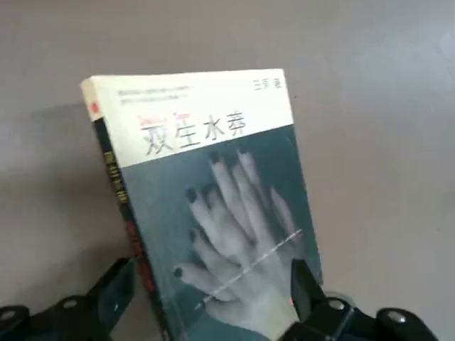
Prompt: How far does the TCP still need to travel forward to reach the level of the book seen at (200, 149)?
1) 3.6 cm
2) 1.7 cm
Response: 1

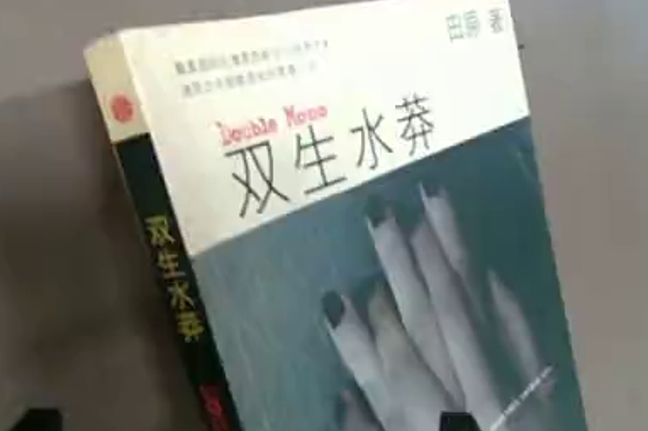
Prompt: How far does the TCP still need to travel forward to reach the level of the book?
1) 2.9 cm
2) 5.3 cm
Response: 1

